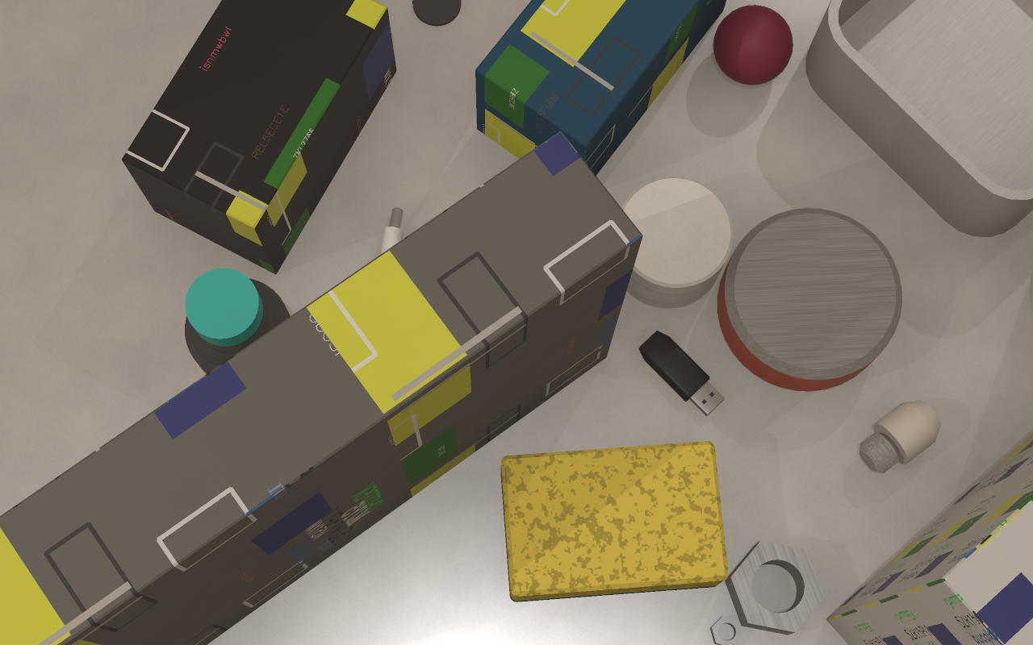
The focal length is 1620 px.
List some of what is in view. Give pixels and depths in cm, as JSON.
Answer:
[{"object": "sponge", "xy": [612, 521], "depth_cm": 74.2}, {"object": "nut", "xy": [801, 578], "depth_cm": 75.4}]

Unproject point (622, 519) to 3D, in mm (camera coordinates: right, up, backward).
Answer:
(48, -90, -742)

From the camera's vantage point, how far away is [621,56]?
754mm

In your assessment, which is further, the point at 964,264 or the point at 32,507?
the point at 964,264

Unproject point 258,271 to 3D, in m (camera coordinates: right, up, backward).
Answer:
(-0.128, 0.025, -0.806)

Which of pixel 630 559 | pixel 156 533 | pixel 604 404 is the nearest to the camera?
pixel 156 533

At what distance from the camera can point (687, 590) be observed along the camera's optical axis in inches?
30.31

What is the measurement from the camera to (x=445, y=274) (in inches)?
23.51

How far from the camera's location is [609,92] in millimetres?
749

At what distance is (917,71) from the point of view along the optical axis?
834 millimetres

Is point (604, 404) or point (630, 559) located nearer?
point (630, 559)

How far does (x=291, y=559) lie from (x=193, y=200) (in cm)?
17.0

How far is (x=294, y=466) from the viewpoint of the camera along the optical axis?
1.899 ft

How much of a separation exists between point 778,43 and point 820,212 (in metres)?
0.088

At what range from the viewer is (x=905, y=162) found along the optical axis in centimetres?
80.7

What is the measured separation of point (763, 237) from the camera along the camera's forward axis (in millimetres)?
777

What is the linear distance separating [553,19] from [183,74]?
0.567 ft

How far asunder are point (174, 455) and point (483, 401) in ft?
0.490
